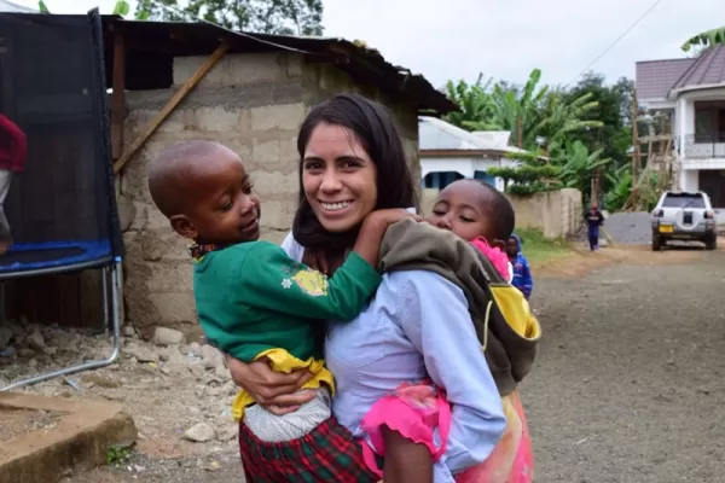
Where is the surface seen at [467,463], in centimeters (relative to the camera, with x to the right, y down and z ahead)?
(20, 43, 153)

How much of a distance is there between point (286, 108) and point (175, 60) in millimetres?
1078

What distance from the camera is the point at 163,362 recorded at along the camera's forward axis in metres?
6.17

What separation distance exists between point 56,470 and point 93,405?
65cm

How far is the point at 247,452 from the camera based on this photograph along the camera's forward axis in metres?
1.73

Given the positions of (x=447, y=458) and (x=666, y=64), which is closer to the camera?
(x=447, y=458)

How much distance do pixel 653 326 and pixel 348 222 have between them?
27.3 ft

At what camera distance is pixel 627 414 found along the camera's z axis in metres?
5.53

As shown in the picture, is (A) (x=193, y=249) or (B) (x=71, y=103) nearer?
(A) (x=193, y=249)

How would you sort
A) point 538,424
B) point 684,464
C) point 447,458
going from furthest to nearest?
1. point 538,424
2. point 684,464
3. point 447,458

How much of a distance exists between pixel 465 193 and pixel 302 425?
912 millimetres

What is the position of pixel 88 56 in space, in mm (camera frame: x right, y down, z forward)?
(-1952, -1323, 5566)

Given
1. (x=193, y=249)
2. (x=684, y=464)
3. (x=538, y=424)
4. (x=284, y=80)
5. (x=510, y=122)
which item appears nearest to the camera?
(x=193, y=249)

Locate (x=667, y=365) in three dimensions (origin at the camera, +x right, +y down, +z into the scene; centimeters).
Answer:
(279, 113, 713)

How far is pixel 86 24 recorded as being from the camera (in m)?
5.53

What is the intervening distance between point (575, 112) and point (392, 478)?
93.2ft

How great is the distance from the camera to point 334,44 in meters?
6.03

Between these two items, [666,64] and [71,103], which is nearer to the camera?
[71,103]

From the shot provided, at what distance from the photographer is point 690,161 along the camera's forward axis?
2906cm

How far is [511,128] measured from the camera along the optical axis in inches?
1125

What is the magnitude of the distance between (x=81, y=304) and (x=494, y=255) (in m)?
5.62

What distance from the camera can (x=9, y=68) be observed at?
16.9 feet

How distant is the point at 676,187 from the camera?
2978cm
